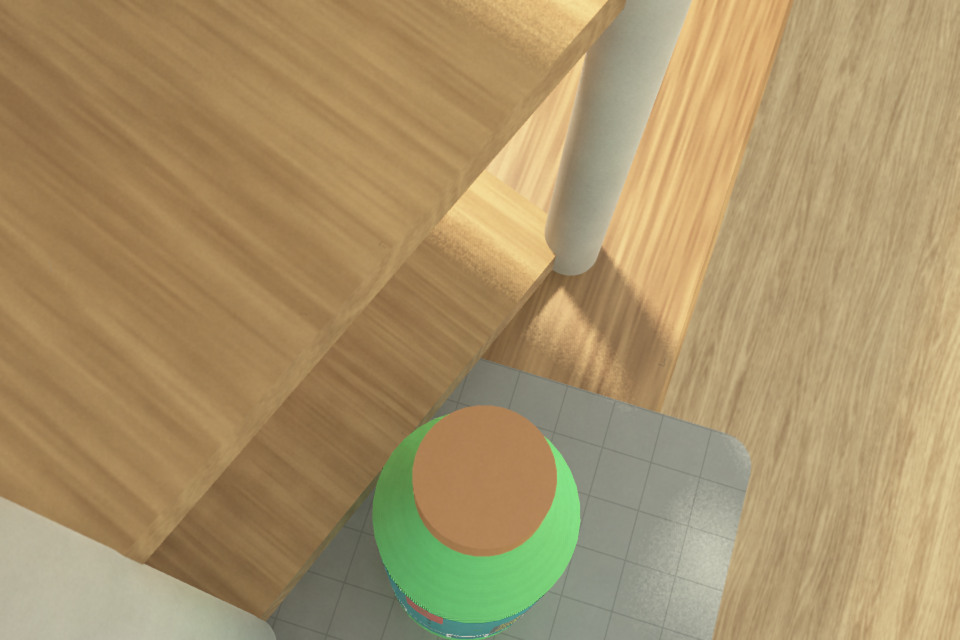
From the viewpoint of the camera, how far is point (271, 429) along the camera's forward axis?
1.246ft

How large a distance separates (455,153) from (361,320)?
0.170 meters

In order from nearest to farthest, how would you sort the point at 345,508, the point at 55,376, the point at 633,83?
the point at 55,376 → the point at 633,83 → the point at 345,508

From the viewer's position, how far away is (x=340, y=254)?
0.222 metres

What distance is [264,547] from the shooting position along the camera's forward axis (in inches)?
14.46

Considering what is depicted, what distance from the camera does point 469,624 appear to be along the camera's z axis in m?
0.291

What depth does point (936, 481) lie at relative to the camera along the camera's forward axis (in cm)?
131.0

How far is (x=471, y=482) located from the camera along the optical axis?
0.234m

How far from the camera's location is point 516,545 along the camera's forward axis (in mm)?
238

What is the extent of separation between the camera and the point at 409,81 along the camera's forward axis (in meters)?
0.235

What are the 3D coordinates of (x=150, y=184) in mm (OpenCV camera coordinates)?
(-65, -27, 225)

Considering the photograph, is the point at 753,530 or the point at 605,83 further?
the point at 753,530

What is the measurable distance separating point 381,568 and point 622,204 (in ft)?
0.526

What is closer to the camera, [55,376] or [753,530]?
[55,376]

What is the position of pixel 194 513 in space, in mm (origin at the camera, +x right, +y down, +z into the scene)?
(-93, 63, 370)

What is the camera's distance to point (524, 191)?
42.7cm

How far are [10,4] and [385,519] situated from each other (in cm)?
14.0

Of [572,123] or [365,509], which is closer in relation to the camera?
[572,123]

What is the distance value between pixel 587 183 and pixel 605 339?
0.083 metres

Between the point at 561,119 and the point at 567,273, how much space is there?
0.211ft

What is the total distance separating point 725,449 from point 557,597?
79 mm

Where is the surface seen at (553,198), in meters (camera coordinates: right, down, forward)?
(0.024, -0.040, 0.375)

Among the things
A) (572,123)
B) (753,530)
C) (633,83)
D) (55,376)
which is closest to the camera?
(55,376)
